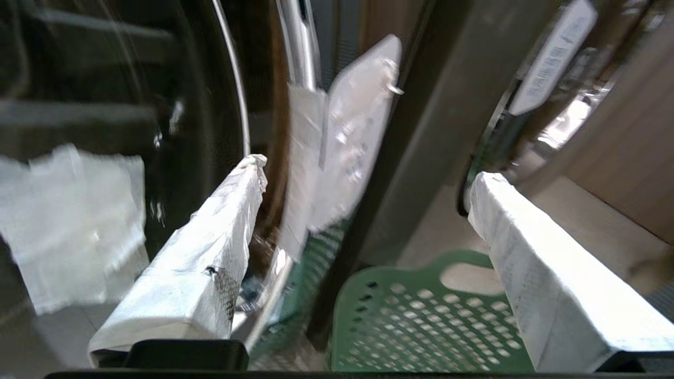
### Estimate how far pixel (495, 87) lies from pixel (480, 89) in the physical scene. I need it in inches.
Looks like 0.5 in.

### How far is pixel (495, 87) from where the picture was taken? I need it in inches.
Estimated at 11.0 in.

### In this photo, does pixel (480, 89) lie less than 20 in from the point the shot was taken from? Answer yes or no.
yes

